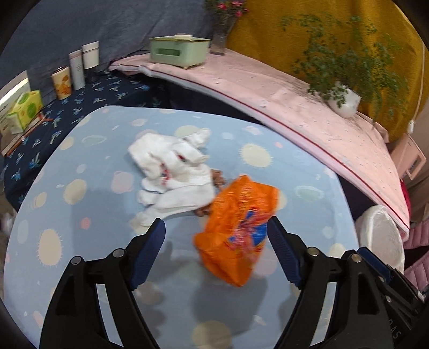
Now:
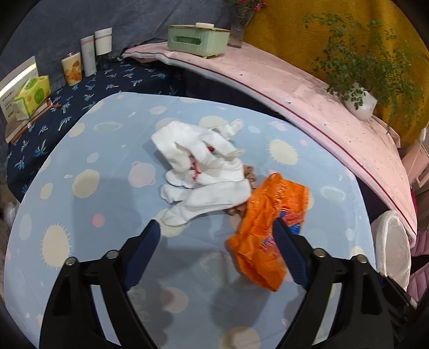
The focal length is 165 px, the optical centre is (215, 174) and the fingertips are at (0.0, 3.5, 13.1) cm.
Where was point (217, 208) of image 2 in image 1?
[185, 209]
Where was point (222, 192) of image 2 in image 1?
[186, 195]
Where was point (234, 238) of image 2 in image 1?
[199, 237]
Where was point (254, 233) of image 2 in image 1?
[218, 232]
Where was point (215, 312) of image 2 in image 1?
[187, 306]
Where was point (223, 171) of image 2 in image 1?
[191, 177]
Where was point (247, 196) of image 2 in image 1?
[211, 198]
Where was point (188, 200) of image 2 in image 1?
[157, 203]
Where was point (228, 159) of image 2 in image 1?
[195, 165]
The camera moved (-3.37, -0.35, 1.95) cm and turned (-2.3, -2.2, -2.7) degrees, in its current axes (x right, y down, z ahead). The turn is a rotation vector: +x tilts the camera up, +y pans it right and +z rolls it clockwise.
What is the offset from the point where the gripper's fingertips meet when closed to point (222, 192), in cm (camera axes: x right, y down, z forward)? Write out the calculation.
In image 1: (186, 195)
Lens distortion: small
With the camera's turn undone = (186, 195) rotated by (2.3, 2.2, 2.7) degrees = (192, 187)
Shift in x = 192 - 222 = -30 px
Pixels from centre = 192 - 215 = -23 px
Depth = (focal length * move right - pixels from centre * move ahead) / shift = (165 * (-3.37) - (-23) * 1.95) / (-30) = (-556.05 - (-44.85)) / (-30) = -511.2 / (-30) = 17.0 cm
Right of the camera = (x - centre x) * depth / focal length = (222 - 215) * 17.0 / 165 = 0.7 cm
Down from the camera = (y - centre y) * depth / focal length = (192 - 174) * 17.0 / 165 = 1.9 cm
Offset = (right, down, depth) - fingertips = (0.7, 1.9, 17.0) - (0.0, 3.5, 13.1) = (0.7, -1.6, 3.9) cm
Would the fingertips close on that exact spot? no
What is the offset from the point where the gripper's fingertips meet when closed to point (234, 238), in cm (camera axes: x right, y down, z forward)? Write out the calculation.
In image 1: (199, 237)
Lens distortion: too large to triangulate
Depth by eye: about 15.6 cm
Right of the camera: about 2.0 cm
Down from the camera: about 6.4 cm
Offset = (right, down, depth) - fingertips = (2.0, 6.4, 15.6) - (0.0, 3.5, 13.1) = (2.0, 2.9, 2.5) cm
Would the fingertips close on that exact spot? no
